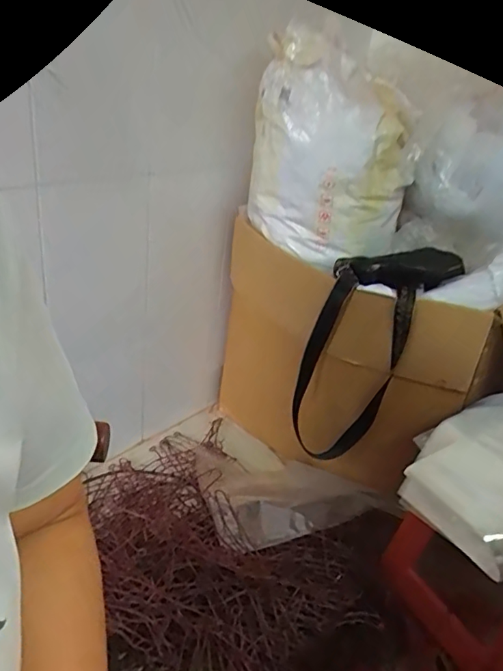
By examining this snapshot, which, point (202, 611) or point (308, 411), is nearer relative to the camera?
point (202, 611)

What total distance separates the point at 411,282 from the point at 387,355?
158 millimetres

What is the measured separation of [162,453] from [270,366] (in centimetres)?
40.8

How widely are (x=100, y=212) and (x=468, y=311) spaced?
0.942 meters

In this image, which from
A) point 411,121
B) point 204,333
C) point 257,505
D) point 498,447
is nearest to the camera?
point 498,447

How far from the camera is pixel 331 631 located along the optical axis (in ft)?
3.204

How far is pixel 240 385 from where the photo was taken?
4.981 feet

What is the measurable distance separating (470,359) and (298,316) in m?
0.374

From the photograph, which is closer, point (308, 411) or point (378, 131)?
point (378, 131)

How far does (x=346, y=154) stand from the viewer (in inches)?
38.95

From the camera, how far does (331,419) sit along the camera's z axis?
3.855 feet

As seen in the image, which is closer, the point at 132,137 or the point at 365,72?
the point at 365,72

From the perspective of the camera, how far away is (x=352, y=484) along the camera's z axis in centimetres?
126.3

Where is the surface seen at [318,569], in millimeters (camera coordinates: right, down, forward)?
(137, 476, 1068)

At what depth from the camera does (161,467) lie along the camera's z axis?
1420 mm

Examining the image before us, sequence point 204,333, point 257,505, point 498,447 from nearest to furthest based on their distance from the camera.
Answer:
point 498,447, point 257,505, point 204,333

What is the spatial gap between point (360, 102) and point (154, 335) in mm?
804

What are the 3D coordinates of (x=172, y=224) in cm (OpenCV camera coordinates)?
(-19.9, -27.9, 132.1)

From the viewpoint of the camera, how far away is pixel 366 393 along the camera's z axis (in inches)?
44.10

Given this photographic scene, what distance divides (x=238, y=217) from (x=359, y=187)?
1.055 ft

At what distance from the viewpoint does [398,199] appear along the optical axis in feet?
3.851

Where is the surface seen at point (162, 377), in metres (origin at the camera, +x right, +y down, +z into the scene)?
(-0.247, 0.117, 1.466)

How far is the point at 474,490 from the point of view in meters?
0.823
